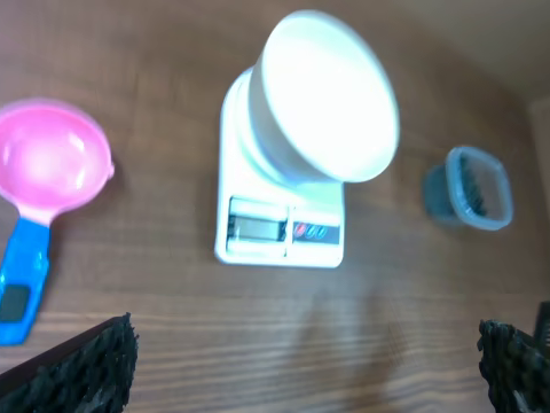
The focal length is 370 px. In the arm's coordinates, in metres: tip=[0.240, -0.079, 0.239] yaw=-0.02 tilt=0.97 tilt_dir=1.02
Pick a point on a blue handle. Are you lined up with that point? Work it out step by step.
Blue handle: at (23, 271)
Spot straight below the gripper: (118, 334)
Offset right in the picture: about -0.069 m
Offset up in the picture: about 0.039 m
Picture right, in the arm's axes = (cos(yaw), sin(yaw)) = (cos(-0.02), sin(-0.02)) = (1.000, -0.020)
Picture up, in the arm's axes = (-sin(yaw), cos(yaw)) = (0.020, 1.000)
Move = offset right * picture right + offset up * picture up = -0.069 * (1.000, -0.020) + 0.039 * (0.020, 1.000) = (-0.068, 0.040) m
Goal = tip + move = (0.240, -0.079) + (-0.068, 0.040) = (0.172, -0.039) m
Distance to move = sqrt((-0.068)^2 + 0.040^2) = 0.079 m
Lined up (within 0.02 m)? 0.079 >= 0.02, so no
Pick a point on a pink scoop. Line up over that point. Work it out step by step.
Pink scoop: at (41, 142)
Spot straight below the gripper: (118, 334)
Offset right in the picture: about -0.079 m
Offset up in the picture: about 0.133 m
Picture right, in the arm's axes = (cos(yaw), sin(yaw)) = (cos(-0.02), sin(-0.02)) = (1.000, -0.020)
Picture up, in the arm's axes = (-sin(yaw), cos(yaw)) = (0.020, 1.000)
Move = offset right * picture right + offset up * picture up = -0.079 * (1.000, -0.020) + 0.133 * (0.020, 1.000) = (-0.076, 0.135) m
Goal = tip + move = (0.240, -0.079) + (-0.076, 0.135) = (0.164, 0.056) m
Distance to move = sqrt((-0.076)^2 + 0.135^2) = 0.155 m
Already lined up (within 0.02 m)? 0.155 >= 0.02, so no
